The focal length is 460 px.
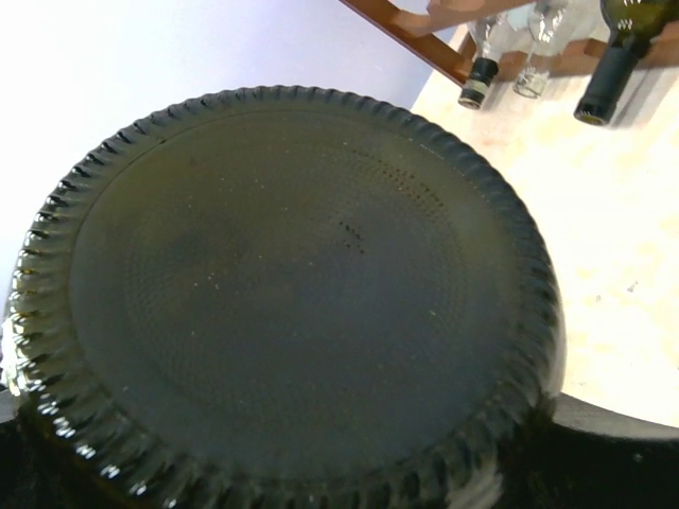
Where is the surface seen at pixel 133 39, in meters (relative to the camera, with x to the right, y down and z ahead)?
(-0.311, -0.324, 0.665)

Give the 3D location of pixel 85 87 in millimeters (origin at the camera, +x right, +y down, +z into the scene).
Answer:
(-388, -255, 667)

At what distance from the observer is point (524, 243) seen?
91 mm

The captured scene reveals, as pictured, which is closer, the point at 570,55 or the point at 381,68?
the point at 570,55

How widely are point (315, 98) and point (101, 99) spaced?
71.2 cm

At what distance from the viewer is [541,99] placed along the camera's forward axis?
0.526 metres

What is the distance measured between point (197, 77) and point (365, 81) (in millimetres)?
282

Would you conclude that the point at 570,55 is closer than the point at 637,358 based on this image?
No

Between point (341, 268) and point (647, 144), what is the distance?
16.12 inches

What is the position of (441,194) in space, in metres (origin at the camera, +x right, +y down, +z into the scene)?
(0.021, -0.012, 0.096)

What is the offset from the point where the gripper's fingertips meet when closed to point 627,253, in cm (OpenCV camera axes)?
(23.9, -2.2, 22.4)

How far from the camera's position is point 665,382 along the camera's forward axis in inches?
12.42

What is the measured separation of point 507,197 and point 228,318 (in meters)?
0.060

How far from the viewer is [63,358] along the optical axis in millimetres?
68

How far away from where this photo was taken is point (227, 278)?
0.269 ft

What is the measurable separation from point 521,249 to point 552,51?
47.9cm

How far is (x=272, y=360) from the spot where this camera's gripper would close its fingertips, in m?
0.073

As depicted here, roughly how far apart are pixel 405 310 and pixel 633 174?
0.394m

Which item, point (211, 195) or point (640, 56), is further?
point (640, 56)

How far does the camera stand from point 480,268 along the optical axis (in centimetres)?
8.9

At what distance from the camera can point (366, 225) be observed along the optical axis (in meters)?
0.091

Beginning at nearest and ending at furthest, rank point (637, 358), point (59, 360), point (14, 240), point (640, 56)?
point (59, 360)
point (637, 358)
point (640, 56)
point (14, 240)

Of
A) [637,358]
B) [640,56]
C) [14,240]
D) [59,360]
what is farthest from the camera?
[14,240]

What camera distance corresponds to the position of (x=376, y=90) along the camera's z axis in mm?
806

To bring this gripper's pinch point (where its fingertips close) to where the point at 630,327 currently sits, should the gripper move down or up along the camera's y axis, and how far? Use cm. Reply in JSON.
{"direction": "down", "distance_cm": 3.1}

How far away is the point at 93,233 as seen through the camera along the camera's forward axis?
0.260 ft

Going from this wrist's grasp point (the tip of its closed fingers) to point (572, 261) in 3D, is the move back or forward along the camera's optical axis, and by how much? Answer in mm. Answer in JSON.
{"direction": "forward", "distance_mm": 263}
